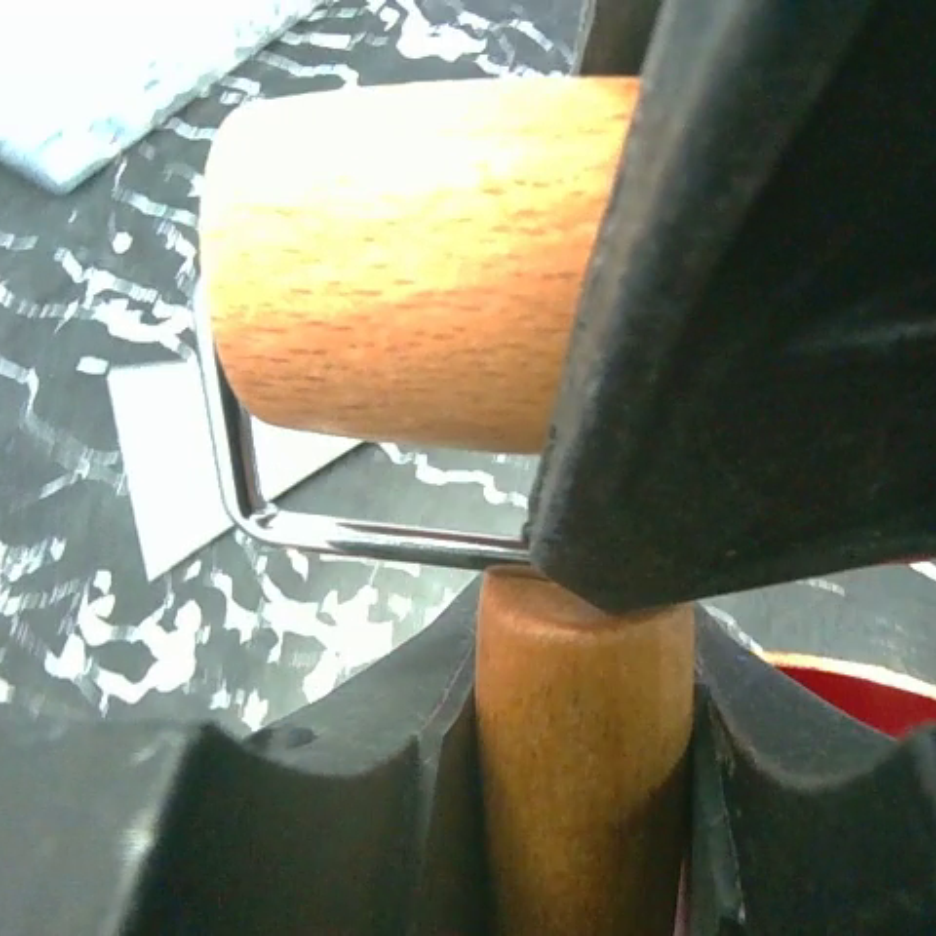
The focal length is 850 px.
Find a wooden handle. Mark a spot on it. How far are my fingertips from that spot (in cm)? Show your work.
Where the fingertips would meet: pixel (579, 577), depth: about 14.9 cm
Wooden handle: pixel (404, 199), depth: about 5.7 cm
Forward = object depth - fingertip depth = 5.7 - 14.9 = -9.2 cm
Right of the fingertips: about -1.0 cm
Down from the fingertips: about -3.7 cm
Distance = sqrt(forward^2 + right^2 + down^2) = sqrt((-9.2)^2 + (-1.0)^2 + (-3.7)^2) = 10.0 cm
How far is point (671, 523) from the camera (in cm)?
6.1
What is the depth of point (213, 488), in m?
0.276
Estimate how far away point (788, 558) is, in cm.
6.4
